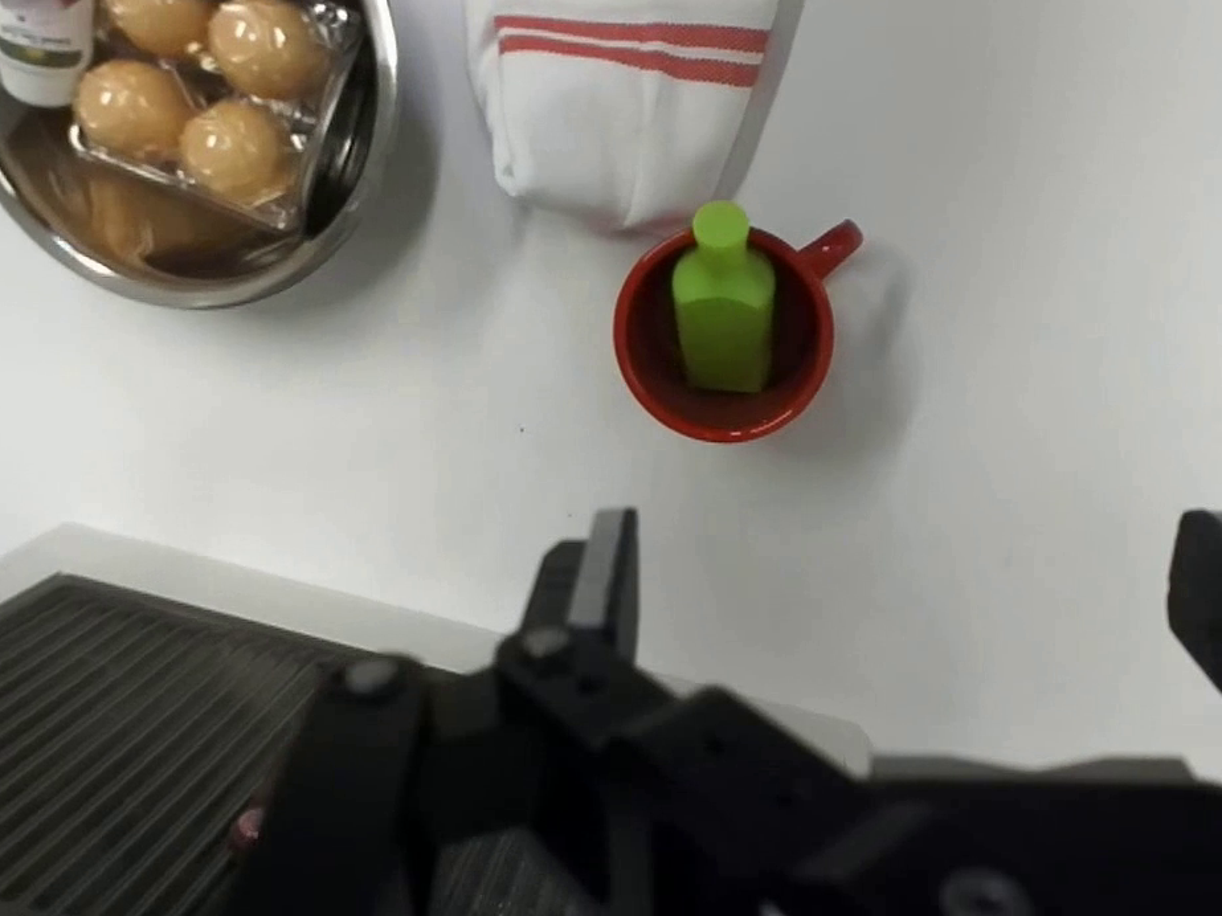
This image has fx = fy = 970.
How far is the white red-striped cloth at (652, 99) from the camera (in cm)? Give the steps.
Real size ≈ 13.3 cm
Endpoints: (475, 99), (772, 99)
Size in the image = 772 - 475 = 297 px
Depth = focal length · real size / size in the image = 970 · 13.3 / 297 = 43.4 cm
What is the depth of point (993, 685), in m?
0.515
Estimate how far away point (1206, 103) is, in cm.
43.5
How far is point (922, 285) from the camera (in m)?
0.467
